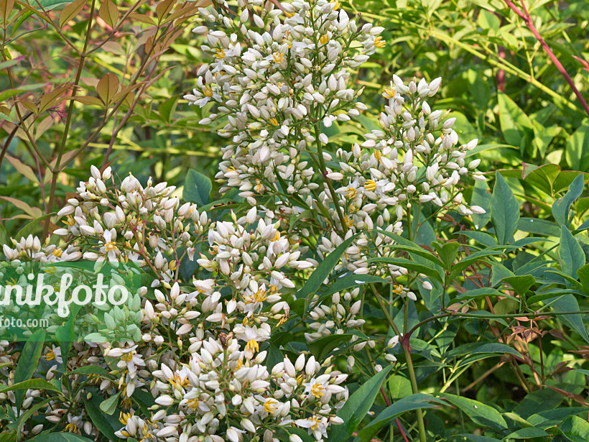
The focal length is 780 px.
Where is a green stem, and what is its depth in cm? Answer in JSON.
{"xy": [73, 101], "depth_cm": 41.4}
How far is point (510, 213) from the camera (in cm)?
36.6
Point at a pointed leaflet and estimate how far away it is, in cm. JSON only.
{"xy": [29, 361], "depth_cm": 33.8}
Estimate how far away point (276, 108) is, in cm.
35.2
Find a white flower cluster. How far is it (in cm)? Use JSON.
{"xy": [298, 116], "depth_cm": 34.7}
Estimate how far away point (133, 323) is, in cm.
33.1
